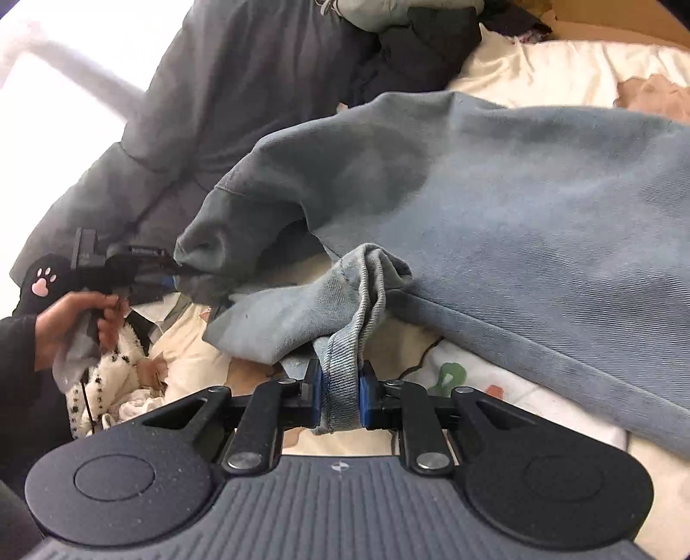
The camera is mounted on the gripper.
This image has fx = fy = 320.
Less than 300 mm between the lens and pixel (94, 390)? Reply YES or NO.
NO
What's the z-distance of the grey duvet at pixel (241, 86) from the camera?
I'd estimate 503 mm.
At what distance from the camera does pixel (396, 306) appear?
Approximately 255 mm.
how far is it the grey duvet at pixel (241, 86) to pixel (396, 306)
Around 534 mm, point to point.
